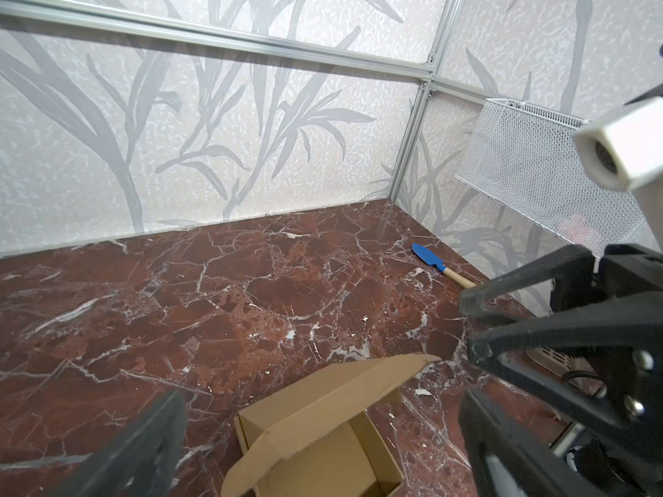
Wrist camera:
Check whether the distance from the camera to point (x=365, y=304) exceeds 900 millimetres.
Nope

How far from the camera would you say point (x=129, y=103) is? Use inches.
20.8 inches

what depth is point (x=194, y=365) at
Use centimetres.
43.3 centimetres

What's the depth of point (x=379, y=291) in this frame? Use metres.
0.644 metres

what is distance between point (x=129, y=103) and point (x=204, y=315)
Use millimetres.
411 millimetres

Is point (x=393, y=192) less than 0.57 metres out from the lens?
Nope

